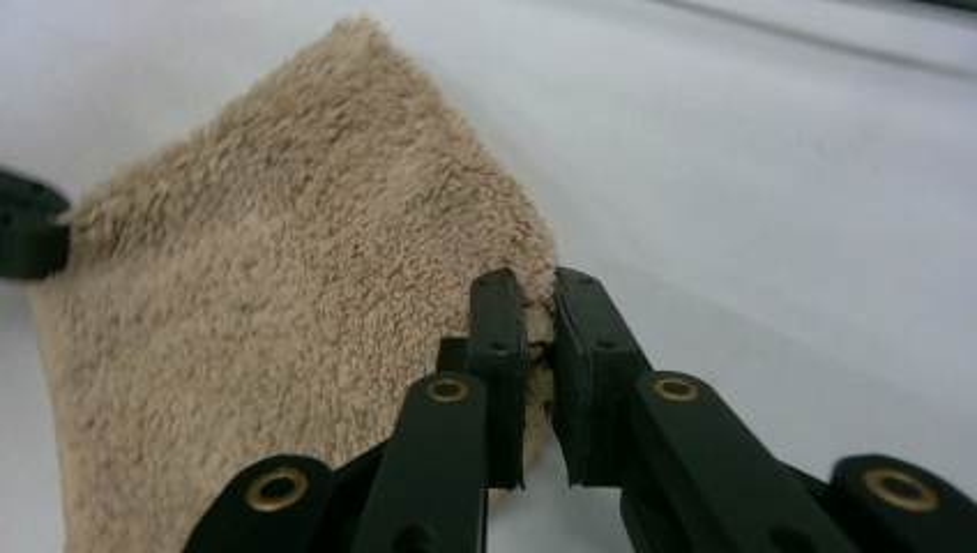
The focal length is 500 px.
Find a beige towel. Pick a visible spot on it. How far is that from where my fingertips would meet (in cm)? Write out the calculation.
Where the fingertips would meet: at (527, 314), depth ≈ 11.2 cm
Beige towel: at (250, 307), depth ≈ 12.5 cm
Forward = object depth - fingertip depth = 12.5 - 11.2 = 1.3 cm
Right of the fingertips ≈ -6.8 cm
Down from the fingertips ≈ -0.1 cm
Total distance = √(forward² + right² + down²) = √(1.3² + (-6.8)² + (-0.1)²) = 6.9 cm
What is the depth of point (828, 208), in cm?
13.2
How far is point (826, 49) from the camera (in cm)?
15.5
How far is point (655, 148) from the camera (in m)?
0.150
